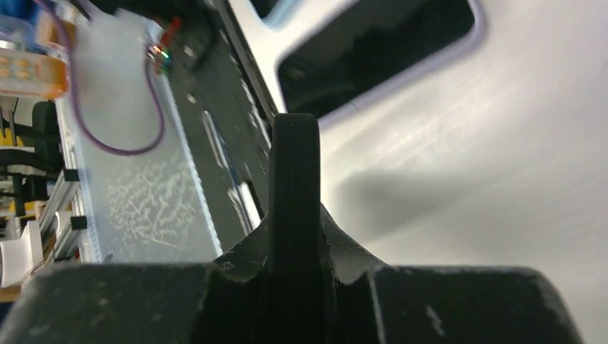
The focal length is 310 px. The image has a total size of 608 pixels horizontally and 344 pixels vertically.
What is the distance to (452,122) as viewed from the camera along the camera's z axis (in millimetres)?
186

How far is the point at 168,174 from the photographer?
0.399 metres

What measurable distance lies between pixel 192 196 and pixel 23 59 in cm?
55.2

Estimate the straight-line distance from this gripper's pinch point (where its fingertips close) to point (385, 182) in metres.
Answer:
0.087

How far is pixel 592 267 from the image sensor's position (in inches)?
5.77

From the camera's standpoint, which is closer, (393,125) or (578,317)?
(578,317)

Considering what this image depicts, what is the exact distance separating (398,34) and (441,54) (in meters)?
0.032

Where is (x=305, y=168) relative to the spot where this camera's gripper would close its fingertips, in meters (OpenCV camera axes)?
(0.002, -0.018, -0.076)

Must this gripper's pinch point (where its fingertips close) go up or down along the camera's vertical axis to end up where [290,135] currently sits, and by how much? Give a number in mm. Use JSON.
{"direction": "up", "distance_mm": 26}

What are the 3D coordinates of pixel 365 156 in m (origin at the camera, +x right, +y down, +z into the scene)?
(0.045, -0.012, 0.223)

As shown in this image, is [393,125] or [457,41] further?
[393,125]

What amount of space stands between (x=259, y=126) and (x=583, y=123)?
9.06 inches

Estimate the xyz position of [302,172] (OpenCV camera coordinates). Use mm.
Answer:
(0, 0, 73)

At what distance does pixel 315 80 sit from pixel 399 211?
0.379 feet

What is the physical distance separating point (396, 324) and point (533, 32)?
7.60 inches

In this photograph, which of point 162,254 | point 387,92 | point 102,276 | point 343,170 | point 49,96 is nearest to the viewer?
point 102,276

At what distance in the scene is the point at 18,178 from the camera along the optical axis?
2177 millimetres

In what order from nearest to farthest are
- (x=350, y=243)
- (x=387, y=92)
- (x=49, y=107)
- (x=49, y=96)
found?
(x=350, y=243), (x=387, y=92), (x=49, y=96), (x=49, y=107)

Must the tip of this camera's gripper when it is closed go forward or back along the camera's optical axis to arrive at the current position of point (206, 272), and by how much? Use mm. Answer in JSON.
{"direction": "back", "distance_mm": 112}

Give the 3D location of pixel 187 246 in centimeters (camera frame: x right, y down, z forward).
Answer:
(-13.8, 8.8, 37.1)

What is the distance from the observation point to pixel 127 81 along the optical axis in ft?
1.586

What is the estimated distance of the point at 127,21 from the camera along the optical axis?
0.487 meters

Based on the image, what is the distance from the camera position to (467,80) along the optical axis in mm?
181

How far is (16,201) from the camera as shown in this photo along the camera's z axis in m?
2.140

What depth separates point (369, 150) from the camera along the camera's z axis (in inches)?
8.70

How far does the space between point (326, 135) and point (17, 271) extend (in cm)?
86.3
